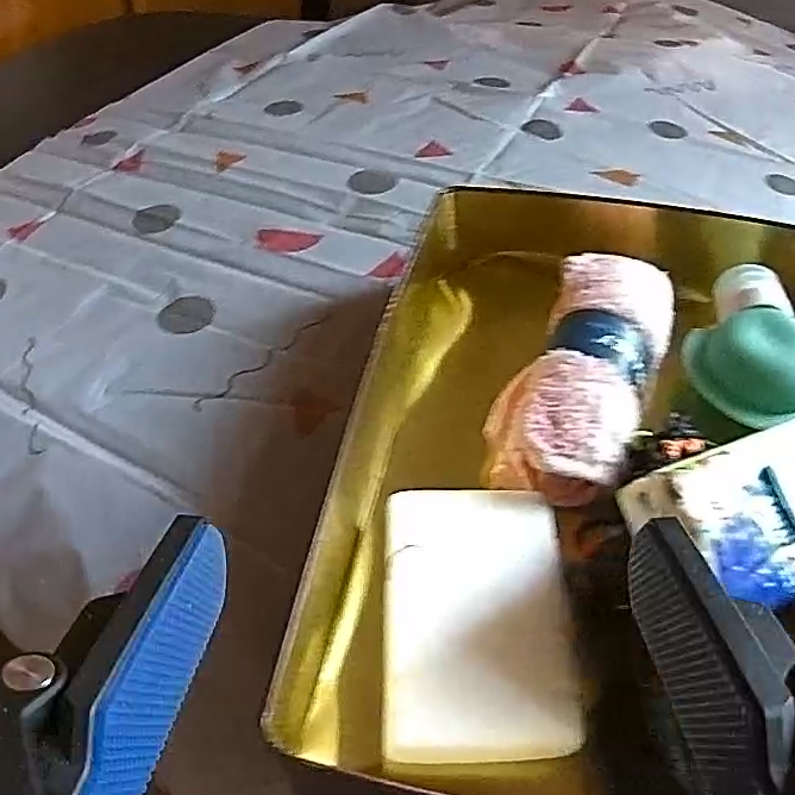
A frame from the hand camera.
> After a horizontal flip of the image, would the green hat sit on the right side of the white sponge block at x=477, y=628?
no
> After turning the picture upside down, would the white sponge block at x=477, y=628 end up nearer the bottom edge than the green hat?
no
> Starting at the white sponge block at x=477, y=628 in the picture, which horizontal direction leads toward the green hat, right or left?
right
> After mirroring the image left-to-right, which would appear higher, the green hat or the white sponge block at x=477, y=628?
the green hat
